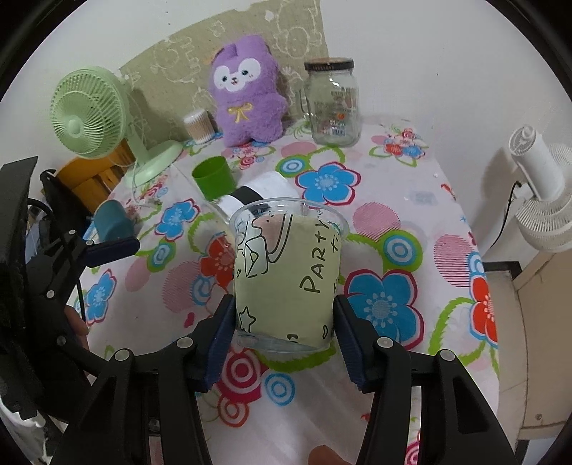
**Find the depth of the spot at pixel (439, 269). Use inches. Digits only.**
6.9

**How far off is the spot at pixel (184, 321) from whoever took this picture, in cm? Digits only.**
19.6

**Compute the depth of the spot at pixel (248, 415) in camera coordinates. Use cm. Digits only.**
13.5

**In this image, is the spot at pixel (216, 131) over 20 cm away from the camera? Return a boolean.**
true

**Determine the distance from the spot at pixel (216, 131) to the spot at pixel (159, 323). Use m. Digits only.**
0.452

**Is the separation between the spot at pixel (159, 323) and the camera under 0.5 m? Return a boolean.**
true

